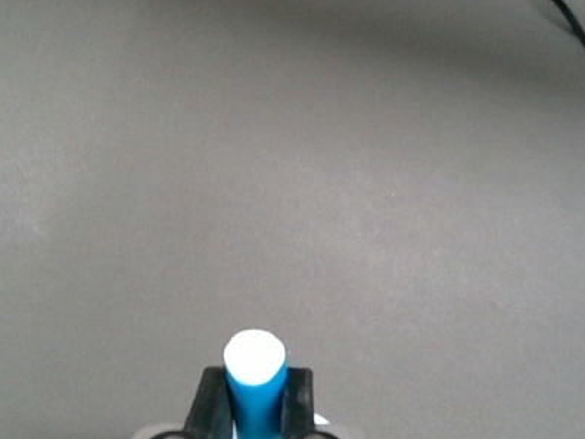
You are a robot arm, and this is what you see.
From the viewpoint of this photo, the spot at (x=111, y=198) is 337 millimetres away.
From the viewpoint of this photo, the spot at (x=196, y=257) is 333 millimetres away.
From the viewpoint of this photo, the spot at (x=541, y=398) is 336 millimetres away.
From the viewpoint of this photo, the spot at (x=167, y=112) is 356 millimetres away.
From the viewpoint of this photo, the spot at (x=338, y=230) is 349 millimetres away.
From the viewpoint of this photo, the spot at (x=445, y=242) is 355 millimetres away.
